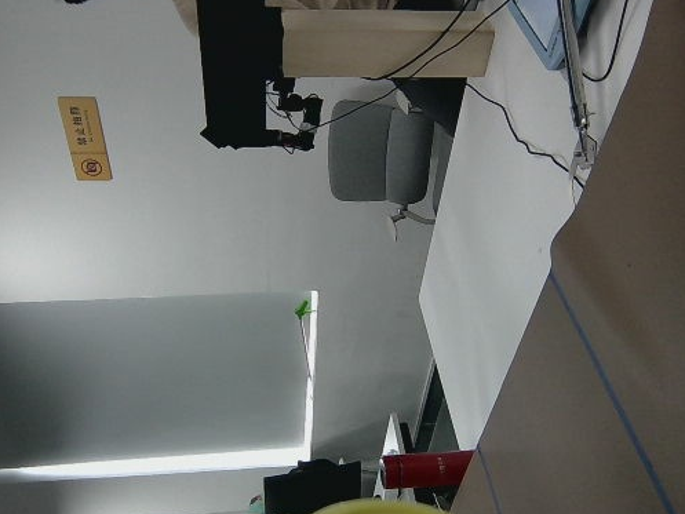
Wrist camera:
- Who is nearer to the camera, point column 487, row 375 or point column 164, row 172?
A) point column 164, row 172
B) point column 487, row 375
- B
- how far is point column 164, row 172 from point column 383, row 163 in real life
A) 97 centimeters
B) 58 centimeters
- A
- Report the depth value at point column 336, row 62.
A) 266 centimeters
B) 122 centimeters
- B
